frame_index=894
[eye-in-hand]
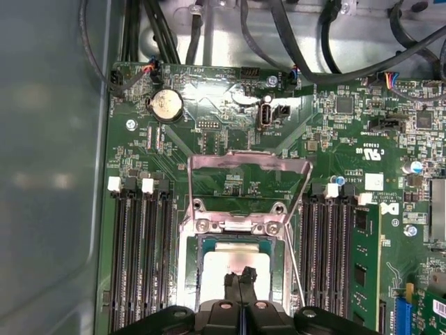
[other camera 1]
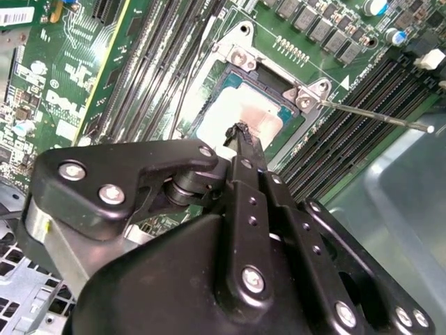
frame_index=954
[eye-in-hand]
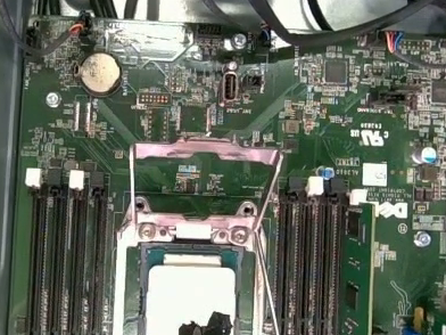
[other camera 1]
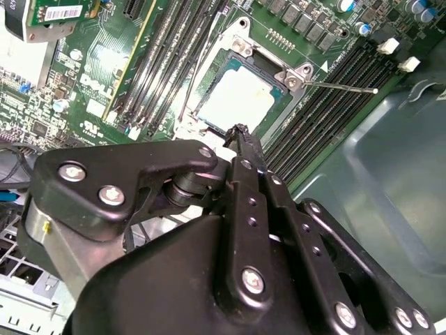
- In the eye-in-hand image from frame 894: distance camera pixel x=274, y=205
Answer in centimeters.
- From where the picture was taken, pixel x=274, y=205 is about 18.9 cm away.
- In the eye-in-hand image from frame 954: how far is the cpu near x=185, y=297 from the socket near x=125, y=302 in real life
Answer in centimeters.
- The actual distance between the socket near x=125, y=302 and the cpu near x=185, y=297 is close to 3.1 cm.
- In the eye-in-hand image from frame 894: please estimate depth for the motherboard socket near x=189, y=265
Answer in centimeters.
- The distance from the camera to the motherboard socket near x=189, y=265 comes out to 18.4 cm.
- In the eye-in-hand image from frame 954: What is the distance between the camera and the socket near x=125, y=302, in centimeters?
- The socket near x=125, y=302 appears at a camera distance of 22.6 cm.
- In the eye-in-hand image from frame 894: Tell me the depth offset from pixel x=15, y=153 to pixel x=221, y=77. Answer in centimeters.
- Along the optical axis, pixel x=221, y=77 is offset behind pixel x=15, y=153 by 8.7 cm.
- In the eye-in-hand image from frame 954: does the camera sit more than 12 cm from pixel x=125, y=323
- Yep.
